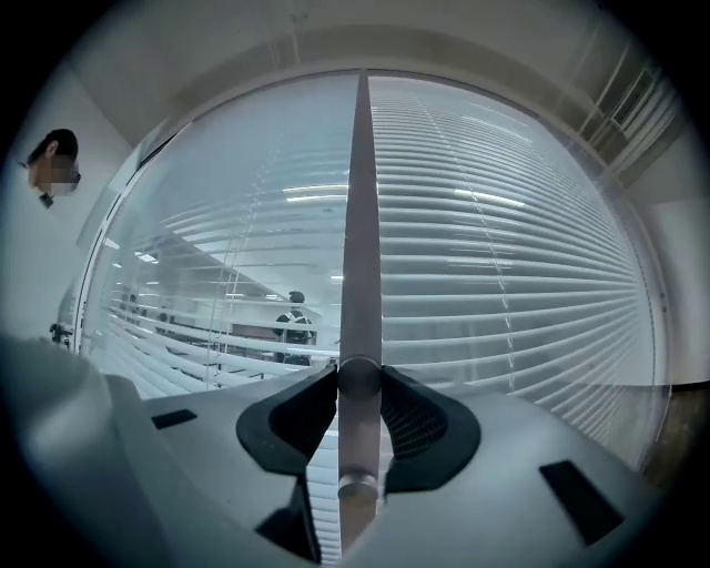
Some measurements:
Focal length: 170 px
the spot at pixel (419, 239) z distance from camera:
0.161 metres
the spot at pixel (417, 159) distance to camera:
0.202 metres
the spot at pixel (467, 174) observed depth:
0.192 metres
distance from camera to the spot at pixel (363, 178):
0.181 metres
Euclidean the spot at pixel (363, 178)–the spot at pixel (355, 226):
0.074 metres
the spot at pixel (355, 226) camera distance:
0.158 metres
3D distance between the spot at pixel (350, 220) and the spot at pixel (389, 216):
0.043 metres
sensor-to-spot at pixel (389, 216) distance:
0.169 metres
